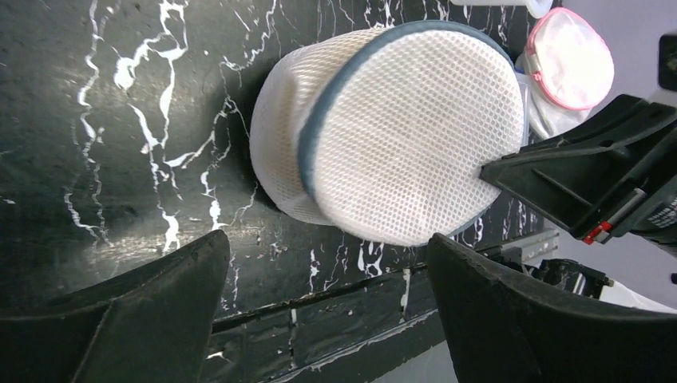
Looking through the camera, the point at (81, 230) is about 21.5 centimetres away.
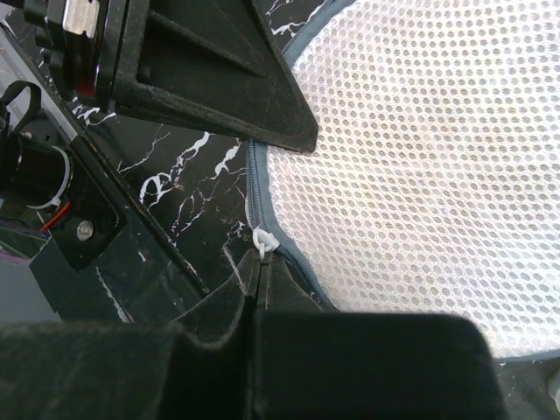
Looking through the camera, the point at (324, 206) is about 15.2 centimetres away.
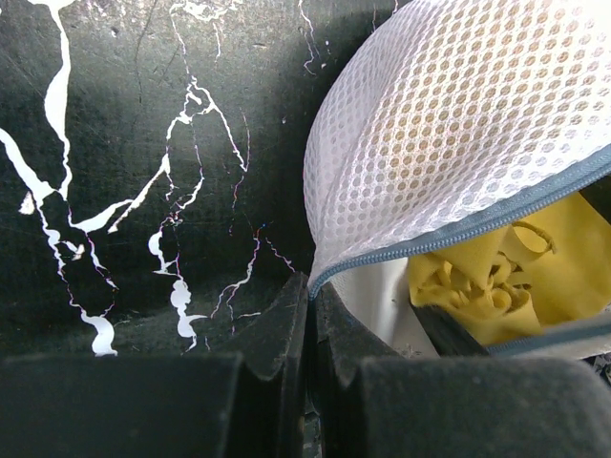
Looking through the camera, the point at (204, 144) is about 16.5 centimetres away.
